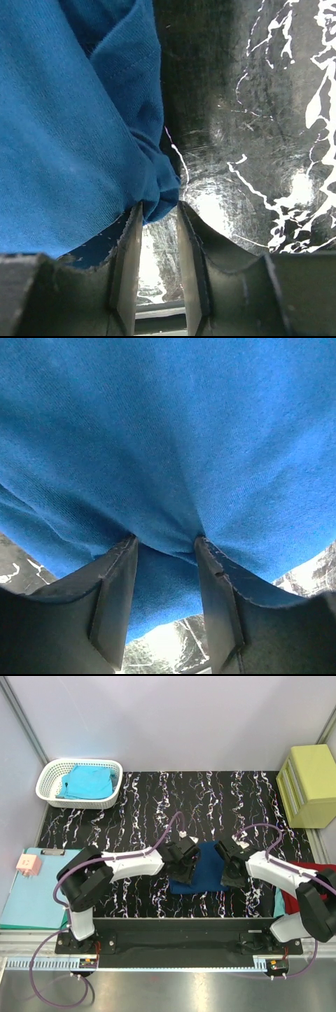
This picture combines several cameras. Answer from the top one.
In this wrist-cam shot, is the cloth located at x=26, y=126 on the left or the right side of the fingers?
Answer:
left
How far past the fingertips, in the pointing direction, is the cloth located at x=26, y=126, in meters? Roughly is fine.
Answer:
0.02 m
